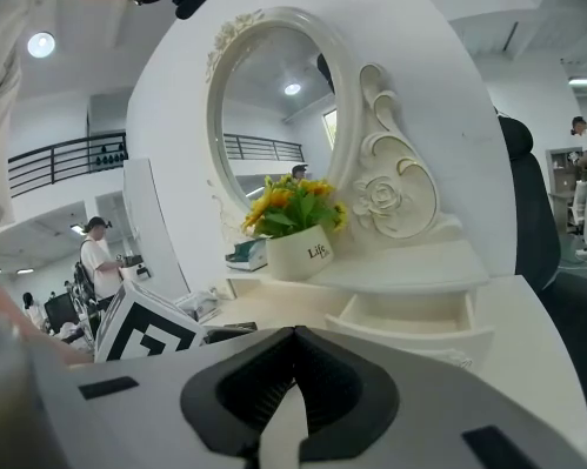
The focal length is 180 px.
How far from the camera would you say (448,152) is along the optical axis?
22.9 cm

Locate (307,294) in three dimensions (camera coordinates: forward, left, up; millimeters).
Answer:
(427, -35, -150)

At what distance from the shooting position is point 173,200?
3.578 ft

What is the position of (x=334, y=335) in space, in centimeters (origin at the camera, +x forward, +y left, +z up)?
(9.1, -2.3, -5.7)

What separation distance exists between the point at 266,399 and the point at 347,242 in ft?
1.034

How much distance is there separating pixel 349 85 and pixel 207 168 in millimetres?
531

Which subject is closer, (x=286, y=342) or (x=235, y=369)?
(x=235, y=369)

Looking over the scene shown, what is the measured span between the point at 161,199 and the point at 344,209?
1.594 metres

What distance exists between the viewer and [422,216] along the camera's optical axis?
25.2 cm

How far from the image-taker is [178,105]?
74.9 centimetres

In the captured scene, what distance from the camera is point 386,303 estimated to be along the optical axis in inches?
8.75

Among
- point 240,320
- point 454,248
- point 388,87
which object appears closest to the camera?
point 454,248

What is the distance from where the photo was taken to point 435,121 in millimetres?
227

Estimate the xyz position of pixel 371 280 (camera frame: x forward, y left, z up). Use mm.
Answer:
(223, -105, -61)

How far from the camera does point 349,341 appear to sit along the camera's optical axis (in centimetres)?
8.2

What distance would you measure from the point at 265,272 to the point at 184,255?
3.932 ft

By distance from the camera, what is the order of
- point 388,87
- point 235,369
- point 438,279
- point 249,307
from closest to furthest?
point 235,369 → point 438,279 → point 388,87 → point 249,307

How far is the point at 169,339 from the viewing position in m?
0.101

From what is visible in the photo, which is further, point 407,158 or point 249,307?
point 249,307

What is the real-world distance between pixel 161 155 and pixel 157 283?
113.4 cm

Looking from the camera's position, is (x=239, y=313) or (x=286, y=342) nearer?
(x=286, y=342)

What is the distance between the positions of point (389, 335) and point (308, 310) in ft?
0.778

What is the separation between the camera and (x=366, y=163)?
0.289 meters
